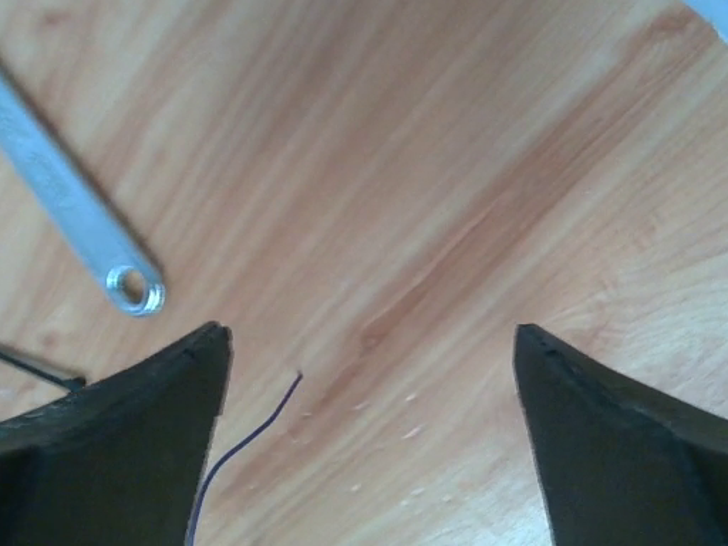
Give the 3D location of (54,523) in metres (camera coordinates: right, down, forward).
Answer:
(-0.043, 0.035, 0.078)

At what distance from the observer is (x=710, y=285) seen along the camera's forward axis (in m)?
0.169

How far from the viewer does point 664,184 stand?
0.166 metres

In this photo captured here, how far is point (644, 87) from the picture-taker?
16.2cm

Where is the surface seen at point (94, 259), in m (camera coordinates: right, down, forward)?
(-0.114, -0.006, 0.234)

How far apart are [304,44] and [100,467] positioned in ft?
0.502

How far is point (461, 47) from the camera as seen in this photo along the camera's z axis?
17.6 centimetres

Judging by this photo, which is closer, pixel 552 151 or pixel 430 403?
pixel 552 151

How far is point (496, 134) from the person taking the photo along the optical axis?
179 mm

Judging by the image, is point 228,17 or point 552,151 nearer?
point 552,151

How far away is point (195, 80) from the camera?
0.209 m

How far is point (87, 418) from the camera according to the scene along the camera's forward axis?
0.091 m

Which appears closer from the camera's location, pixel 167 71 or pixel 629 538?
pixel 629 538

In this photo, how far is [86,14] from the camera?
0.218m

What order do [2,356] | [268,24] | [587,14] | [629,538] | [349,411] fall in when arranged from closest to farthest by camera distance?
1. [629,538]
2. [587,14]
3. [268,24]
4. [349,411]
5. [2,356]

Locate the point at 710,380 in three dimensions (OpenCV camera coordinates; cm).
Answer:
(11.1, 3.4, 17.4)

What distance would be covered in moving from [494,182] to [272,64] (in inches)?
3.53

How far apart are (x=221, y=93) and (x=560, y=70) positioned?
0.397 ft

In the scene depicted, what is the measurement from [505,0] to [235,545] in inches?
9.74

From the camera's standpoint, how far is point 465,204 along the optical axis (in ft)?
0.613

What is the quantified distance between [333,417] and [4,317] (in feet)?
0.563

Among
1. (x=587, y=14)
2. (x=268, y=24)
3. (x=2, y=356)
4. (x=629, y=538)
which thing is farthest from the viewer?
(x=2, y=356)

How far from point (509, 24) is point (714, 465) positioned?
0.474 ft
